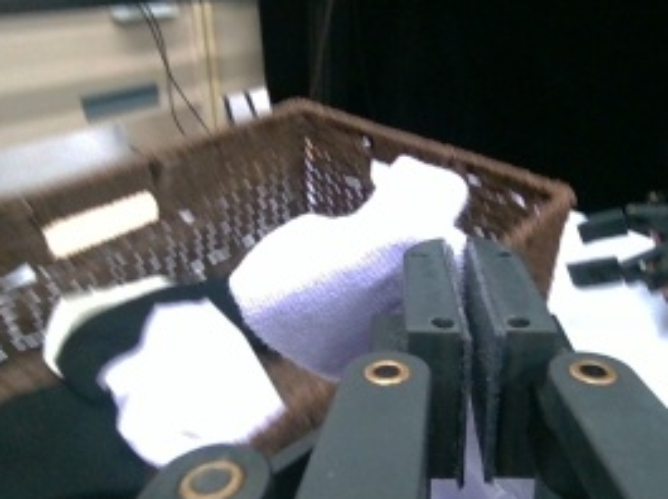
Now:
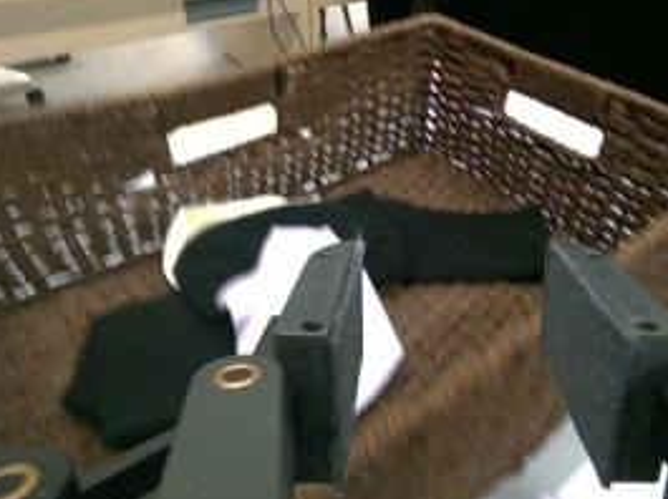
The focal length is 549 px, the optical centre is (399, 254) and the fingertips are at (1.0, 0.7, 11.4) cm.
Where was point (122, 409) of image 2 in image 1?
out of view
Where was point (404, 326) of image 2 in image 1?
[288, 384]
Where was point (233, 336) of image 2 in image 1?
[115, 414]
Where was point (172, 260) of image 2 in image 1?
[54, 349]
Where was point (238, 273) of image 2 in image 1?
[120, 353]
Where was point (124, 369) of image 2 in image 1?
[2, 461]
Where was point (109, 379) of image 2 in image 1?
out of view
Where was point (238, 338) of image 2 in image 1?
[120, 415]
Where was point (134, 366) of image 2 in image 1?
[13, 457]
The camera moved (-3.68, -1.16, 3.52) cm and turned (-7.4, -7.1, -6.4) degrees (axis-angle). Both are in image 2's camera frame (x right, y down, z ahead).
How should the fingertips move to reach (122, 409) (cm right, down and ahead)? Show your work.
In image 1: out of view, so can't triangulate
Depth by eye ≈ 26.0 cm
Right of the camera = (x - centre x) · depth / focal length = (122 - 399) · 26.0 / 549 = -13.1 cm
Down from the camera = (y - centre y) · depth / focal length = (409 - 254) · 26.0 / 549 = 7.3 cm
Offset = (right, down, depth) - fingertips = (-13.1, 7.3, 26.0) - (1.0, 0.7, 11.4) = (-14.1, 6.6, 14.6) cm
Is that point where the fingertips would close? no
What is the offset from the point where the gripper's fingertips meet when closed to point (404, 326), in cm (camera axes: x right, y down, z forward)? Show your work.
In image 1: (288, 384)
Lens distortion: small
Corrected for the turn = (288, 384) rotated by (7.4, 7.1, 6.4) degrees = (350, 300)
Disparity in x = 350 - 404 = -54 px
Pixels from centre = 350 - 399 = -49 px
Depth = (focal length · move right - pixels from centre · move ahead) / disparity = (549 · (-3.68) - (-49) · 3.52) / (-54) = (-2020.32 - (-172.48)) / (-54) = -1847.84 / (-54) = 34.2 cm
Right of the camera = (x - centre x) · depth / focal length = (404 - 399) · 34.2 / 549 = 0.3 cm
Down from the camera = (y - centre y) · depth / focal length = (326 - 254) · 34.2 / 549 = 4.5 cm
Offset = (right, down, depth) - fingertips = (0.3, 4.5, 34.2) - (1.0, 0.7, 11.4) = (-0.7, 3.8, 22.8) cm
Is that point where the fingertips would close? no
